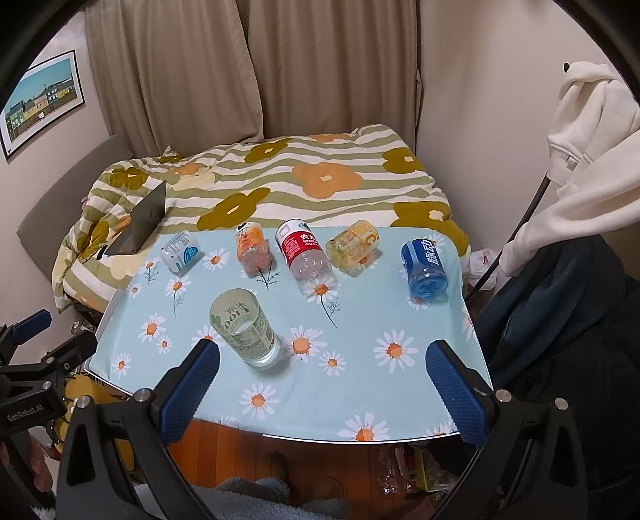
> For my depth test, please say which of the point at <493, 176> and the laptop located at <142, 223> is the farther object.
the laptop located at <142, 223>
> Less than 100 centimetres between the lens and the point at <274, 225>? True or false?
true
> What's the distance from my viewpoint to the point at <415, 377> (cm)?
30.2 centimetres
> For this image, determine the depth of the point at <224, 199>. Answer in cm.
98.2 centimetres
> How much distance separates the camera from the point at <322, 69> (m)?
1.114 metres
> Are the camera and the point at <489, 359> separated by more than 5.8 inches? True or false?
true
